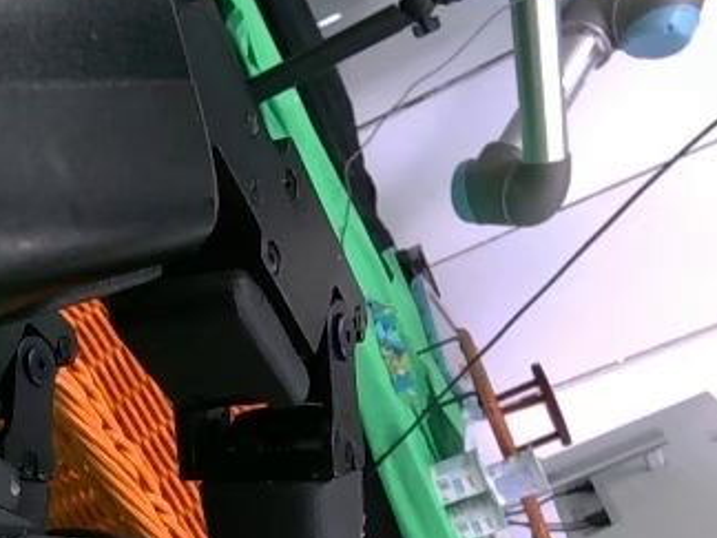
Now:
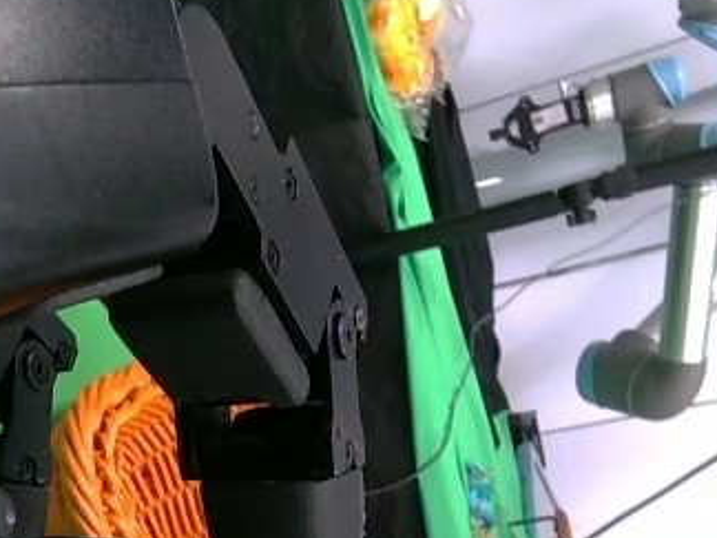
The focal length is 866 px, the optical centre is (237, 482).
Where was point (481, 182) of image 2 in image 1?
[322, 21]
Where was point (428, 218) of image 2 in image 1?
[277, 59]
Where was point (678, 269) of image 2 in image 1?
[527, 70]
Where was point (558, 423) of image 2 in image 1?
[444, 253]
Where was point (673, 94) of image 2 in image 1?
out of view
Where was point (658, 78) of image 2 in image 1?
out of view
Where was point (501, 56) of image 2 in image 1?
out of view
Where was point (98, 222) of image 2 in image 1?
on the gripper
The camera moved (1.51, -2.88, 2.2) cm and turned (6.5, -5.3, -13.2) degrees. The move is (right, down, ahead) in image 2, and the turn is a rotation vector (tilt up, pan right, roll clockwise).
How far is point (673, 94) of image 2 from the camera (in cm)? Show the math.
Match in image 1: out of view, so can't triangulate
Estimated depth ≈ 125.9 cm
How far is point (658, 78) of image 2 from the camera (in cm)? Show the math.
Match in image 1: out of view, so can't triangulate
Estimated depth ≈ 125.5 cm
